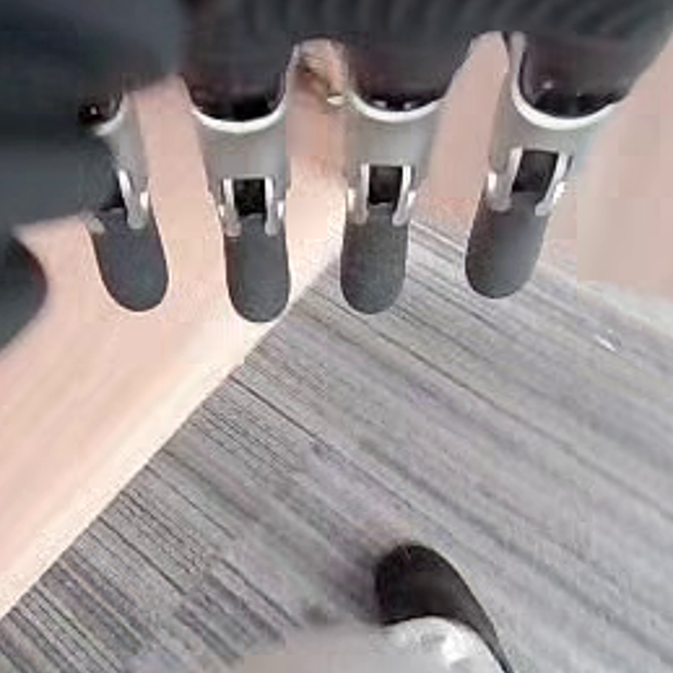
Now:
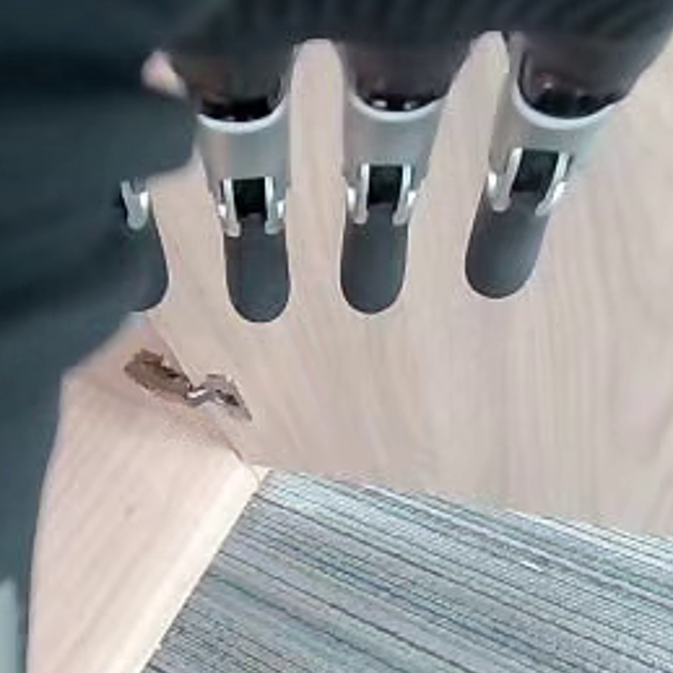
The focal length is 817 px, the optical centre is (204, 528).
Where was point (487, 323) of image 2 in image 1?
hidden
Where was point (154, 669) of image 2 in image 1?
[234, 380]
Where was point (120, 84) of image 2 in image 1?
on the gripper
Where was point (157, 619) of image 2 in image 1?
[247, 336]
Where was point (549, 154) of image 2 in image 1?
on the gripper
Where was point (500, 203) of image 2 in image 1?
on the gripper
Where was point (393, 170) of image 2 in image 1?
on the gripper
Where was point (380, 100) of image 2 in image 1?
on the gripper
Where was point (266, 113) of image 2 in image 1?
on the gripper
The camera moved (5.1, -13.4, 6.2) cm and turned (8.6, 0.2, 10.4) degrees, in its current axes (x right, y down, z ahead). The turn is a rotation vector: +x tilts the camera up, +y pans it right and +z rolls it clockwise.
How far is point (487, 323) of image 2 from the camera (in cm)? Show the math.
Match in image 1: hidden, so can't triangulate
Depth ≈ 39.5 cm
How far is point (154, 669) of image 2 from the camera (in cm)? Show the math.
Match in image 1: (234, 380)
Lens distortion: small
With the camera's turn undone = (234, 380) rotated by (-8.6, -0.2, -10.4) degrees = (215, 501)
Shift in y = 501 − 669 = -168 px
Pixels from centre = 501 − 528 = -27 px
Depth = (focal length × move down − pixels from centre × move ahead) / shift = (817 × (-13.4) − (-27) × 6.2) / (-168) = (-10947.8 − (-167.4)) / (-168) = -10780.4 / (-168) = 64.2 cm
